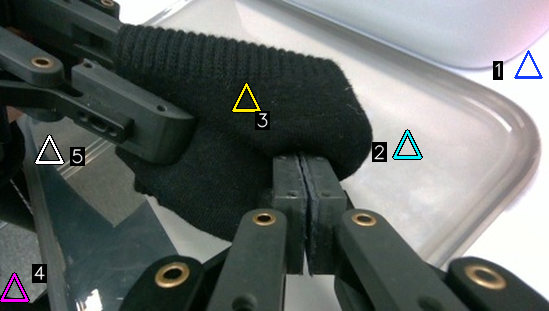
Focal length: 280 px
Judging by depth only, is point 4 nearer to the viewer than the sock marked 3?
no
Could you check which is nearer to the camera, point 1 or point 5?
point 1
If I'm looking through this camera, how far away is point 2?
0.143 m
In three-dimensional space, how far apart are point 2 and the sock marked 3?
0.096 m
